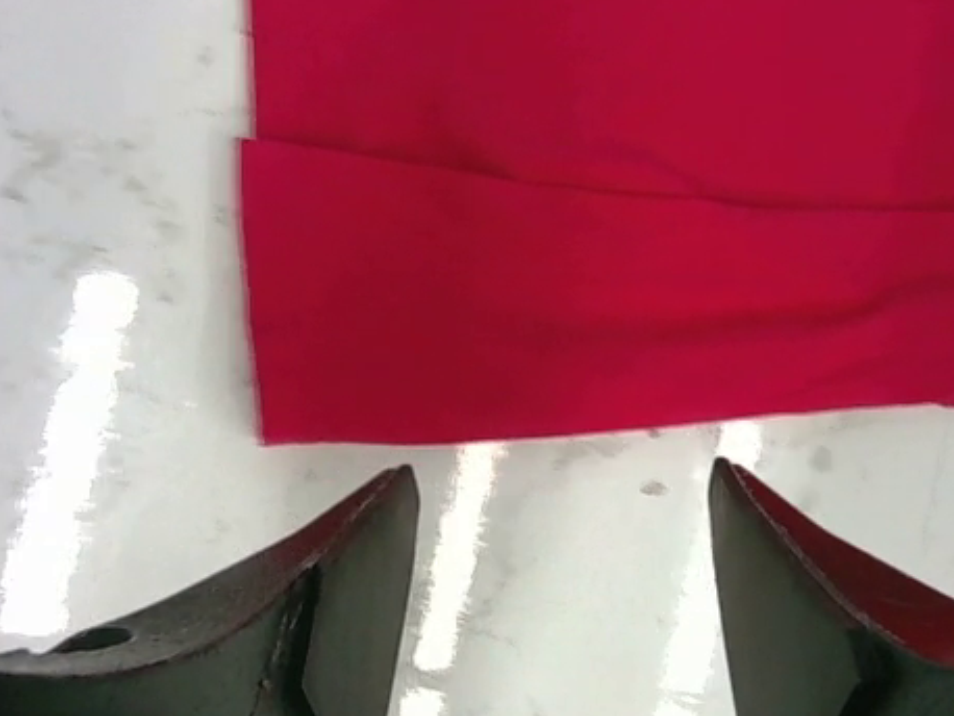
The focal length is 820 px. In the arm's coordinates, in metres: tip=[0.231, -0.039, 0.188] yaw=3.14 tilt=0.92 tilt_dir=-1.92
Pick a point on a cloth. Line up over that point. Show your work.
Cloth: pixel (609, 155)
Going straight down, the gripper lands at: (382, 418)
Offset right in the picture ~ 0.095 m
Offset up in the picture ~ 0.106 m
Picture right, in the arm's axes = (cos(yaw), sin(yaw)) = (cos(3.14), sin(3.14)) = (-1.000, 0.002)
Picture up, in the arm's axes = (-sin(yaw), cos(yaw)) = (-0.002, -1.000)
Move = offset right * picture right + offset up * picture up = 0.095 * (-1.000, 0.002) + 0.106 * (-0.002, -1.000) = (-0.095, -0.106) m
Goal = tip + move = (0.231, -0.039) + (-0.095, -0.106) = (0.136, -0.145) m
Length of the move = sqrt((-0.095)**2 + (-0.106)**2) = 0.142 m
Already lined up (within 0.02 m)? 0.142 >= 0.02, so no
